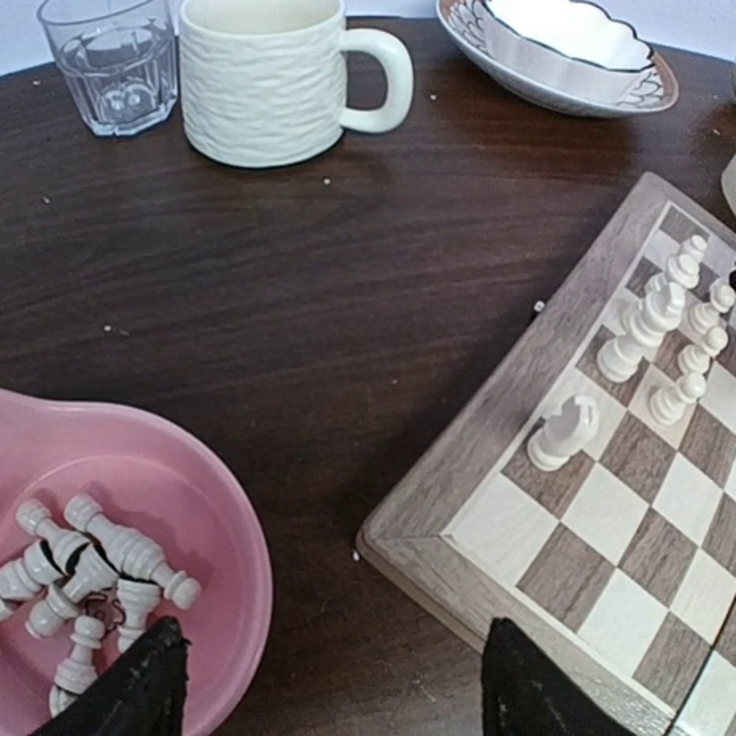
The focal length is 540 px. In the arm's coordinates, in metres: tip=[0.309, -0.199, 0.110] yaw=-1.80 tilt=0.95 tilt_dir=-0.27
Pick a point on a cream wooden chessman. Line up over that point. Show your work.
Cream wooden chessman: at (568, 429)
Spot straight below the gripper: (319, 649)
Offset right in the image ≈ 0.079 m
Offset up in the image ≈ 0.066 m
Image right, in the arm's axes = (cos(yaw), sin(yaw)) = (cos(-1.80), sin(-1.80)) = (-0.227, -0.974)
Image up, in the arm's axes = (-sin(yaw), cos(yaw)) = (0.974, -0.227)
Move = offset right × image right + offset up × image up = 0.079 × (-0.227, -0.974) + 0.066 × (0.974, -0.227) = (0.046, -0.092) m
New position = tip + move = (0.309, -0.199) + (0.046, -0.092) = (0.355, -0.291) m
Distance to move = √(0.046² + (-0.092)²) = 0.103 m
Already lined up (within 0.02 m)? 0.103 ≥ 0.02, so no
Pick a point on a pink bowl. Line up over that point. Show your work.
Pink bowl: at (159, 482)
Spot straight below the gripper: (319, 649)
Offset right in the image ≈ -0.063 m
Offset up in the image ≈ 0.059 m
Image right, in the arm's axes = (cos(yaw), sin(yaw)) = (cos(-1.80), sin(-1.80)) = (-0.227, -0.974)
Image up, in the arm's axes = (-sin(yaw), cos(yaw)) = (0.974, -0.227)
Move = offset right × image right + offset up × image up = -0.063 × (-0.227, -0.974) + 0.059 × (0.974, -0.227) = (0.072, 0.048) m
New position = tip + move = (0.309, -0.199) + (0.072, 0.048) = (0.381, -0.151) m
Distance to move = √(0.072² + 0.048²) = 0.087 m
Already lined up (within 0.02 m)? 0.087 ≥ 0.02, so no
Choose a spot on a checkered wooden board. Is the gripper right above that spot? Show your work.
Checkered wooden board: at (625, 546)
Spot straight below the gripper: (319, 649)
Offset right in the image ≈ 0.114 m
Offset up in the image ≈ 0.030 m
Image right, in the arm's axes = (cos(yaw), sin(yaw)) = (cos(-1.80), sin(-1.80)) = (-0.227, -0.974)
Image up, in the arm's axes = (-sin(yaw), cos(yaw)) = (0.974, -0.227)
Move = offset right × image right + offset up × image up = 0.114 × (-0.227, -0.974) + 0.030 × (0.974, -0.227) = (0.003, -0.118) m
New position = tip + move = (0.309, -0.199) + (0.003, -0.118) = (0.312, -0.317) m
Distance to move = √(0.003² + (-0.118)²) = 0.118 m
Lined up (within 0.02 m)? 0.118 ≥ 0.02, so no
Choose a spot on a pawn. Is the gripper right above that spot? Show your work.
Pawn: at (668, 402)
Spot straight below the gripper: (319, 649)
Offset right in the image ≈ 0.142 m
Offset up in the image ≈ 0.086 m
Image right, in the arm's axes = (cos(yaw), sin(yaw)) = (cos(-1.80), sin(-1.80)) = (-0.227, -0.974)
Image up, in the arm's axes = (-sin(yaw), cos(yaw)) = (0.974, -0.227)
Move = offset right × image right + offset up × image up = 0.142 × (-0.227, -0.974) + 0.086 × (0.974, -0.227) = (0.052, -0.158) m
New position = tip + move = (0.309, -0.199) + (0.052, -0.158) = (0.361, -0.357) m
Distance to move = √(0.052² + (-0.158)²) = 0.166 m
Lined up (within 0.02 m)? 0.166 ≥ 0.02, so no
